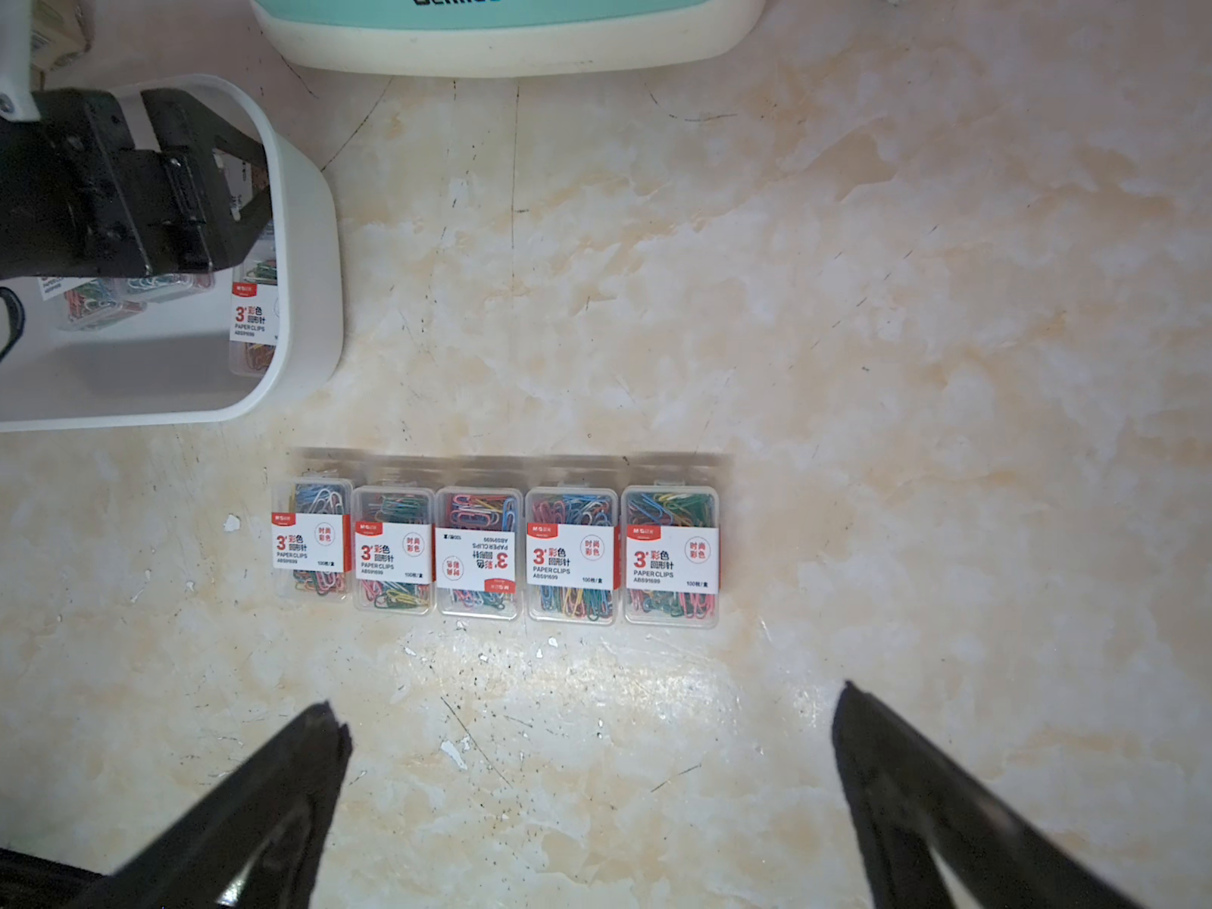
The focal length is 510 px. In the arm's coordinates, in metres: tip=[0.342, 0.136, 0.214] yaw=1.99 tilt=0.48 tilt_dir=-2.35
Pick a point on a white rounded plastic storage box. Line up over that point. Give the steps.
White rounded plastic storage box: at (132, 373)
Spot straight below the gripper: (653, 537)
Gap right in the picture ≈ -0.357 m
Gap up in the picture ≈ 0.084 m
Picture right, in the arm's axes = (cos(yaw), sin(yaw)) = (cos(1.99), sin(1.99)) = (-0.407, 0.913)
Picture up, in the arm's axes = (-sin(yaw), cos(yaw)) = (-0.913, -0.407)
Move = gap right · picture right + gap up · picture up = -0.357 · (-0.407, 0.913) + 0.084 · (-0.913, -0.407) = (0.069, -0.360) m
Goal = tip + move = (0.342, 0.136) + (0.069, -0.360) = (0.411, -0.224) m
Length of the move = √(0.069² + (-0.360)²) = 0.367 m
Lined up before the move (within 0.02 m)? 0.367 ≥ 0.02, so no
